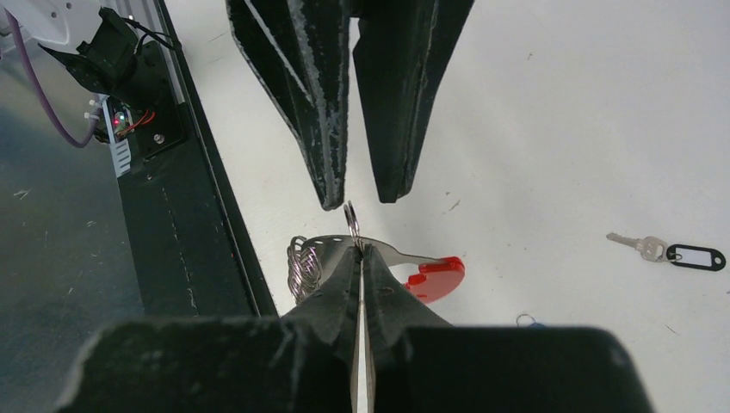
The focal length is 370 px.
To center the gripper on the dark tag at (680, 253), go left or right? right
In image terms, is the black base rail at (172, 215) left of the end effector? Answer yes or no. yes
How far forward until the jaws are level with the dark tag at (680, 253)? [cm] 11.5 cm
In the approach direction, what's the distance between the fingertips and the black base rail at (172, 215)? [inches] 8.7 in
